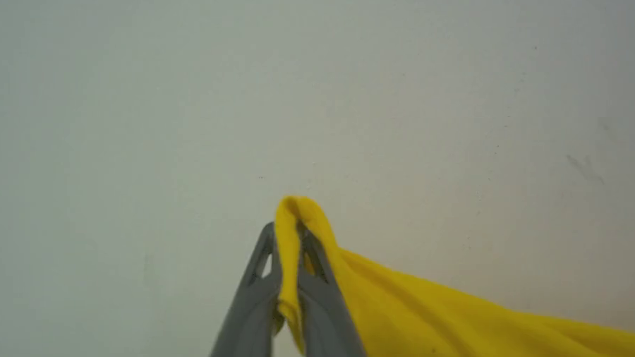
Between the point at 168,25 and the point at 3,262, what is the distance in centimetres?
21.6

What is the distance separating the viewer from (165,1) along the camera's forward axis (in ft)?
0.94

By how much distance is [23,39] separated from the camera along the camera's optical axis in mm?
259

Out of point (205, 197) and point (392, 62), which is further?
point (392, 62)

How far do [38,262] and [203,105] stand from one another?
0.522ft

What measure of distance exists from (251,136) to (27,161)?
0.485ft

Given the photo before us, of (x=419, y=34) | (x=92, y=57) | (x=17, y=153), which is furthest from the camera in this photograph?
(x=419, y=34)

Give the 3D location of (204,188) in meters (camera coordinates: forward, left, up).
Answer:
(0.224, 0.075, -0.007)

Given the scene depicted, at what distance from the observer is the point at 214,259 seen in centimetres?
22.9

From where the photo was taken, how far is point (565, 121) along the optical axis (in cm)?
32.0

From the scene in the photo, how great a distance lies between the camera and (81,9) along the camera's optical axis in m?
0.27

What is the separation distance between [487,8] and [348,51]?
13.0 cm

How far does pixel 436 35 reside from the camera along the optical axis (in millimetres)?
314

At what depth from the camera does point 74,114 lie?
23.6 centimetres

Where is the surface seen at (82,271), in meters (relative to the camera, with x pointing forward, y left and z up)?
(0.224, 0.163, -0.064)

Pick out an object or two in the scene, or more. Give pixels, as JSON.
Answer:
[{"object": "plain pale grey-white wall", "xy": [97, 77]}]

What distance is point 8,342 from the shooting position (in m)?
0.24

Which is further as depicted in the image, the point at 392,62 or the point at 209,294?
the point at 392,62
